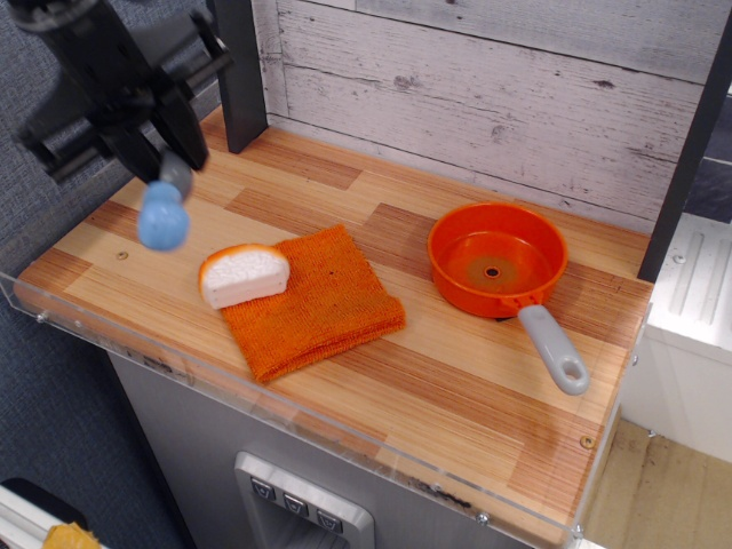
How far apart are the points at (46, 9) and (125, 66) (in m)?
0.039
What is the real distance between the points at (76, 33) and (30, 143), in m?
0.054
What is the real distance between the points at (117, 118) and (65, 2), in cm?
6.6
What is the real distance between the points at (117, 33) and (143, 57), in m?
0.018
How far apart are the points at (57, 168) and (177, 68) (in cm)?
7.4
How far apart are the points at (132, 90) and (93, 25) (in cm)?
3.3
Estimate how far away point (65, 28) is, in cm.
26.7
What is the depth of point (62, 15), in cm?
26.6
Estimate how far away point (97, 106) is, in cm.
30.5
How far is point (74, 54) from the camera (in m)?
0.284
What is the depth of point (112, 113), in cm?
32.8
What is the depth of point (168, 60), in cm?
31.4
